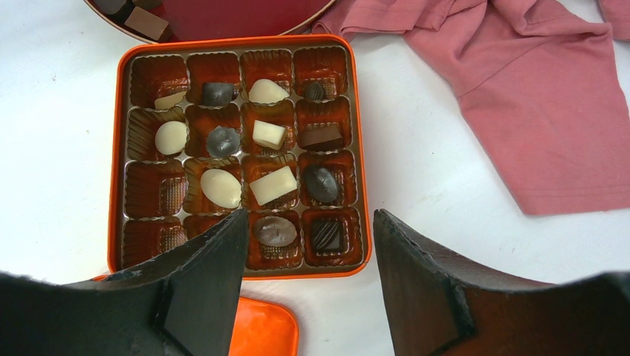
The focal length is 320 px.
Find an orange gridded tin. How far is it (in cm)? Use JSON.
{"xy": [163, 211], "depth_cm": 26.1}
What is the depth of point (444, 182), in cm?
28.7
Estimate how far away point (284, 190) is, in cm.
26.5
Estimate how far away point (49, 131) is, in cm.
29.3
